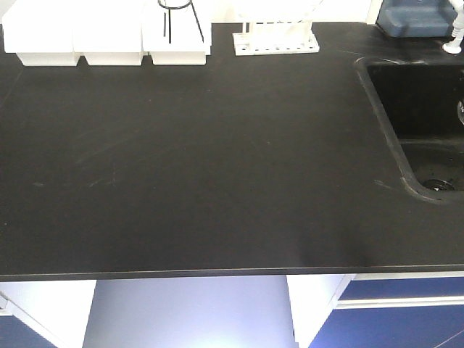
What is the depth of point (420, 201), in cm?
63.2
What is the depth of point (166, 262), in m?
0.555
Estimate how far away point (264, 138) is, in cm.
73.2
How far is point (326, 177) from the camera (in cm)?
66.3
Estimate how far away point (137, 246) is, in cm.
57.5
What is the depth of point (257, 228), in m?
0.592
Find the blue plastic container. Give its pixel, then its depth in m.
(395, 18), 0.966 m
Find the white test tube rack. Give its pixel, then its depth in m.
(262, 33), 0.917 m
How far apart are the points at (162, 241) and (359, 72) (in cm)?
63.2
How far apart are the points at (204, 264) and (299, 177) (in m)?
0.240
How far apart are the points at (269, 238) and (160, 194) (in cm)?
20.8
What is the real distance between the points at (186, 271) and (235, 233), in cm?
10.0
